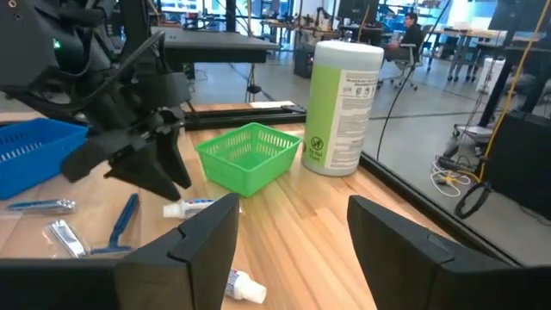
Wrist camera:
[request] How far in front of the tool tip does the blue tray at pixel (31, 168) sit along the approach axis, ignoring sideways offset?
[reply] 25.0cm
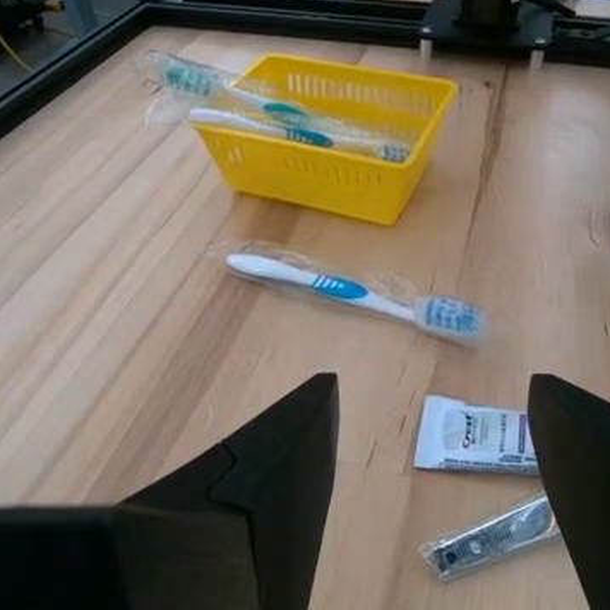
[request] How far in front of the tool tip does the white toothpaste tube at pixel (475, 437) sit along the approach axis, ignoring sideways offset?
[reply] 12.1cm
